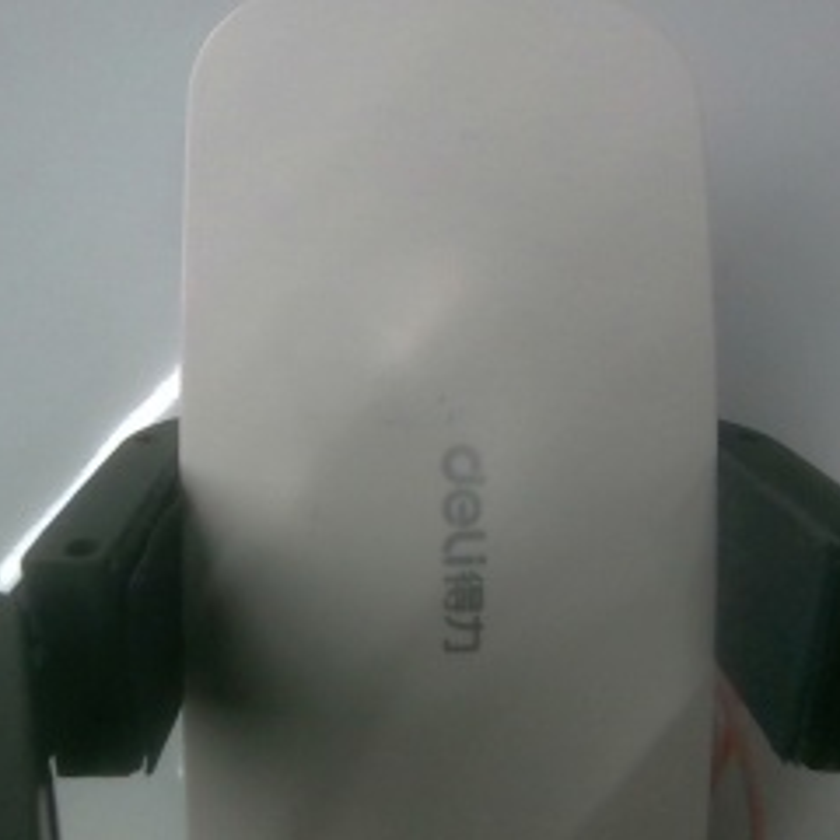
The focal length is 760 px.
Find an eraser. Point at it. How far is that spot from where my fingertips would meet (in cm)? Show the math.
Where the fingertips would meet: pixel (432, 471), depth ≈ 11.4 cm
Eraser: pixel (449, 351), depth ≈ 8.7 cm
Ahead = object depth - fingertip depth = 8.7 - 11.4 = -2.7 cm
Right of the fingertips ≈ 0.0 cm
Down from the fingertips ≈ -1.5 cm
Total distance = √(ahead² + right² + down²) = √((-2.7)² + 0.0² + (-1.5)²) = 3.1 cm
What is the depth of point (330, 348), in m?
0.087
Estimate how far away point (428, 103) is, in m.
0.088
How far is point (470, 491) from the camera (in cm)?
8.6
